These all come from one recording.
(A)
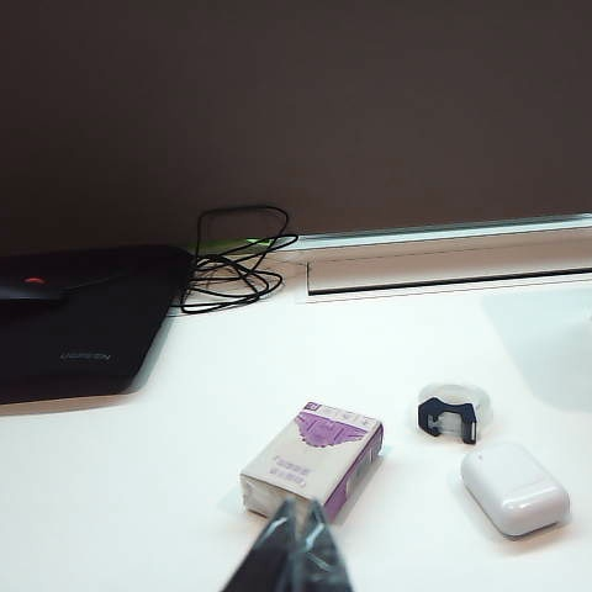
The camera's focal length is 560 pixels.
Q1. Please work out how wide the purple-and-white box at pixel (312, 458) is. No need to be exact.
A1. 6 centimeters.

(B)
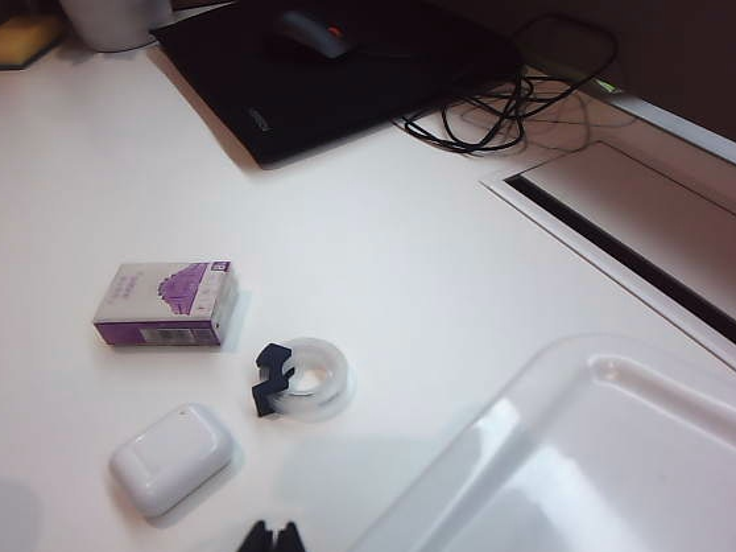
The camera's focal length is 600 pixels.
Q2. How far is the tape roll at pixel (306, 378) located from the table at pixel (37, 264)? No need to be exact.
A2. 25 centimeters.

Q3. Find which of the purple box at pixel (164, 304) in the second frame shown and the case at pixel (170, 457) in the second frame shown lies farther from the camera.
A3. The purple box.

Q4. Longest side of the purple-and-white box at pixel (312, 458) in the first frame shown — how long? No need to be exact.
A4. 8 centimeters.

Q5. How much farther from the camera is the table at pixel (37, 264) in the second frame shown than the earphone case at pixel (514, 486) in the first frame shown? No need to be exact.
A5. 16 centimeters.

